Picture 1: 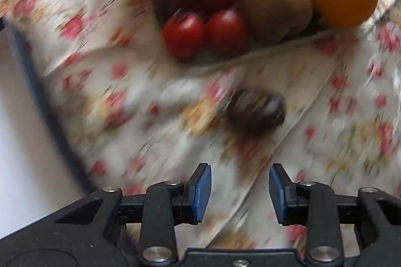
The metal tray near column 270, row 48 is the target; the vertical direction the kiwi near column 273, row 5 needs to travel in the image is down.
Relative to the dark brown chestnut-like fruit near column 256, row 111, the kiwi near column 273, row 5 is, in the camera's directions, 0.5 in right, 2.9 in up and 0.2 in forward.
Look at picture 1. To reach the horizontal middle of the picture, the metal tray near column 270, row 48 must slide left.
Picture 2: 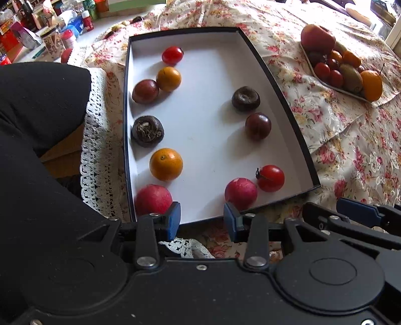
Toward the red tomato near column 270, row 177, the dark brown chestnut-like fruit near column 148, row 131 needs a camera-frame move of 5.5 in right, 2.1 in down and 0.5 in back.
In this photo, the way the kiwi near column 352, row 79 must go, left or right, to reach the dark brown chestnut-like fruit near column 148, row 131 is left.
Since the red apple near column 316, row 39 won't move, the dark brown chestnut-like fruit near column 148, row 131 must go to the right in the image to meet it.
